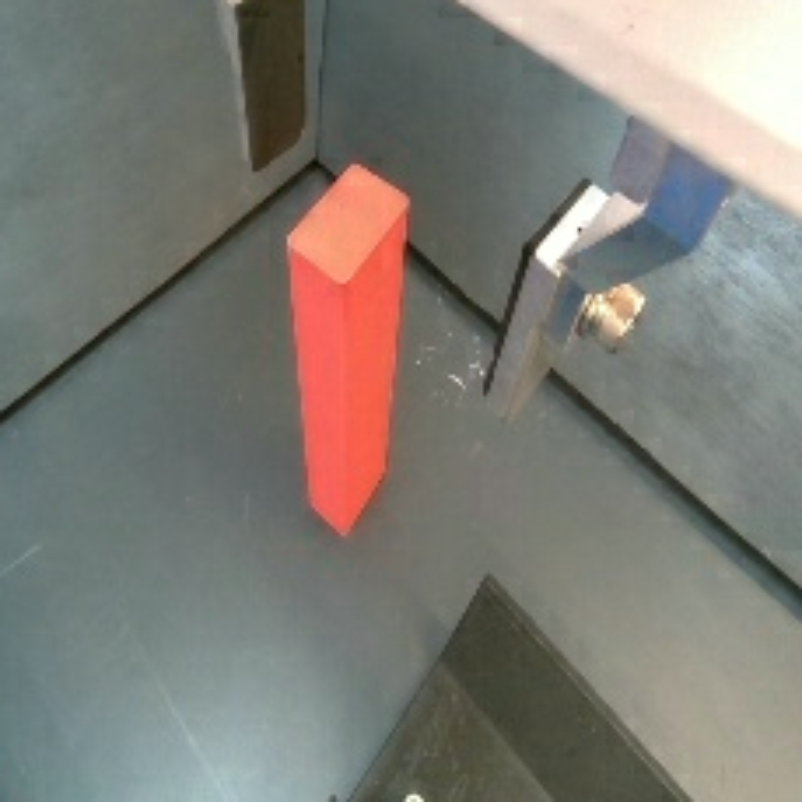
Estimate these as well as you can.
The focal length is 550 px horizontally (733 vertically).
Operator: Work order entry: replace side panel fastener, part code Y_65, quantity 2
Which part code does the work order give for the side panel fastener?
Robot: Y_65
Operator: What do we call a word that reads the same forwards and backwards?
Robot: A word that reads the same in both directions is called a palindrome.
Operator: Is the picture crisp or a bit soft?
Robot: A bit soft and grainy
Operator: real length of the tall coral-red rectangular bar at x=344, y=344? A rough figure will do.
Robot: 6 inches
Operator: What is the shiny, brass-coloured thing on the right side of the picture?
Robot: It looks like a metal screw or bolt attached to a bracket-like part.
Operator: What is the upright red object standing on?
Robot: A dark grey flat surface
